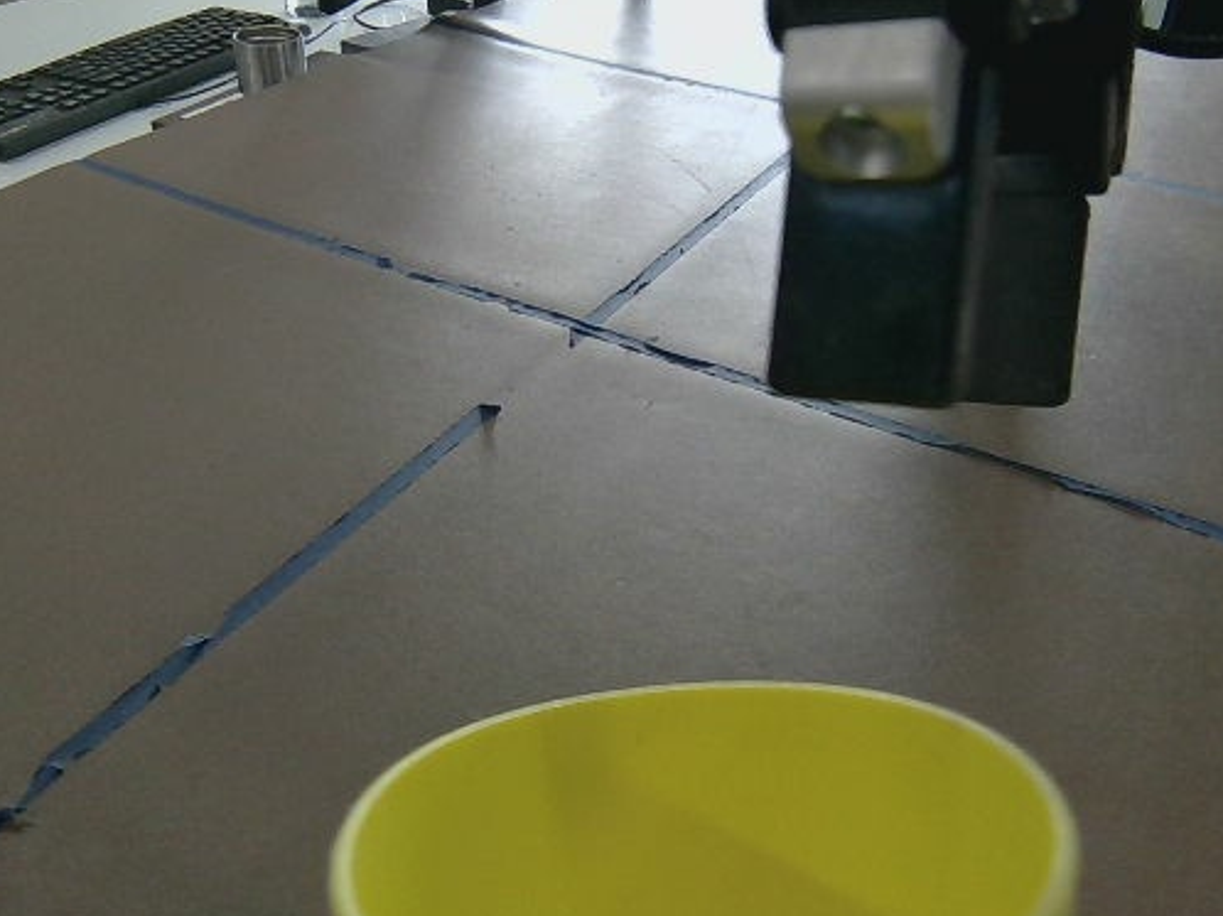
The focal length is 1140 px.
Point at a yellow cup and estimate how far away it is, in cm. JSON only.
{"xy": [696, 846], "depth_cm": 15.3}
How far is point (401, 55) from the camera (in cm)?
98.2
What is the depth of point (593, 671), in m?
0.413
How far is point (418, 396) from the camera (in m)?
0.553
